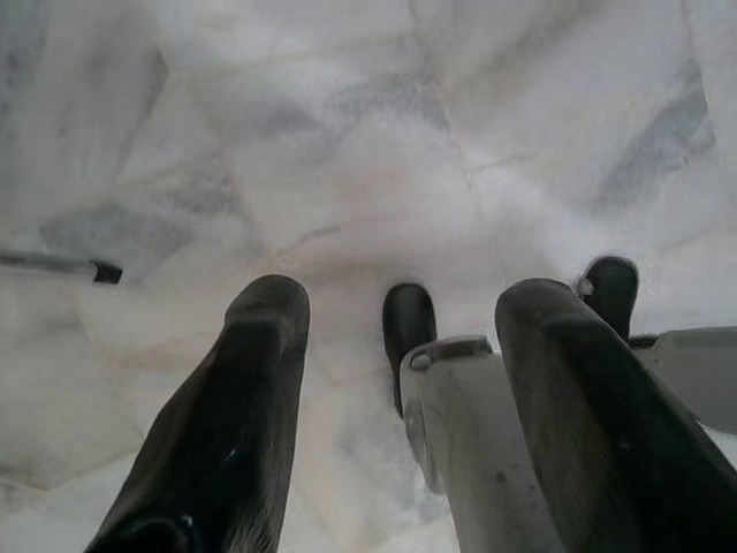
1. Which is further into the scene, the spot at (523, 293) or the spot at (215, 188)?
the spot at (215, 188)
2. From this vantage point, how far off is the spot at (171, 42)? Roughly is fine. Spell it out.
five hundred seventy-nine millimetres
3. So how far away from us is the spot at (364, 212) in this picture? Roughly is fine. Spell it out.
six hundred seven millimetres
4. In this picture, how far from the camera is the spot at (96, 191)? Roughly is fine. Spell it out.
six hundred millimetres
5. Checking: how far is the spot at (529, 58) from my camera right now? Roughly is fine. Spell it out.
five hundred ninety-four millimetres
